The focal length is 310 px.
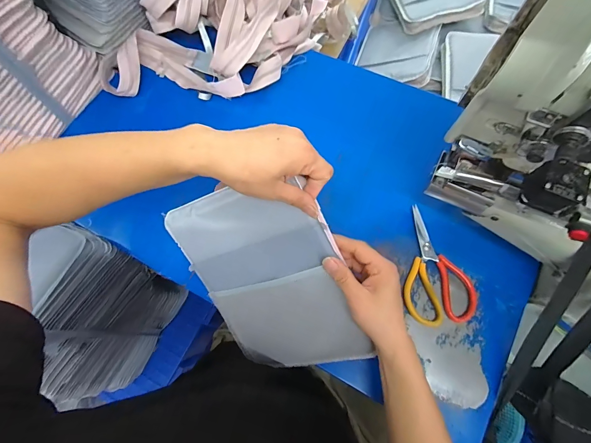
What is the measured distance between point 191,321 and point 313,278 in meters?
0.65

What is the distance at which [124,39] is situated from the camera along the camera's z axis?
65.0cm

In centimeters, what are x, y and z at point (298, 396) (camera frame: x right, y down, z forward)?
(0.6, 35.9, 63.0)

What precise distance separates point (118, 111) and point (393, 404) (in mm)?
732

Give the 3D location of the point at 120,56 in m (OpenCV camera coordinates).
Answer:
(-0.348, -0.329, 0.613)

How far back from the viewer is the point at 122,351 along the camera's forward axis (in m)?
0.78

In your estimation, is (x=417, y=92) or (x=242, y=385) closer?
(x=417, y=92)

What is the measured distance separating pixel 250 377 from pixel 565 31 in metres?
0.69

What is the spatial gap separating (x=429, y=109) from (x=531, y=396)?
48.5cm

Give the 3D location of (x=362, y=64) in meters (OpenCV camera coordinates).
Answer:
(0.200, -0.470, 0.919)

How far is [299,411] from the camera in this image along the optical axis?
0.62 meters

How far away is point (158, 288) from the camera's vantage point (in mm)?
820

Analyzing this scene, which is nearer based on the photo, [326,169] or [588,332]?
[326,169]

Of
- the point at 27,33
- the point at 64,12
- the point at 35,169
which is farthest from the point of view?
the point at 64,12

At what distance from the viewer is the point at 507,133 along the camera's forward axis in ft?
0.97

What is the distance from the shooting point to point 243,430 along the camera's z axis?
604mm

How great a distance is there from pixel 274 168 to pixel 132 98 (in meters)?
0.53

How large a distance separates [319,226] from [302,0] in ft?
2.10

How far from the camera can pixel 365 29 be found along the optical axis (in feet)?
3.12

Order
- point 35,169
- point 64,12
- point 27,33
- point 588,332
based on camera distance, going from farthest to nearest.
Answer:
point 64,12 > point 27,33 > point 588,332 > point 35,169

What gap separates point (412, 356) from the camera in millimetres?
360

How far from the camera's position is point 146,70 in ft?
2.12

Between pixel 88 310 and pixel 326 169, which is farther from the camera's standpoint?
pixel 88 310
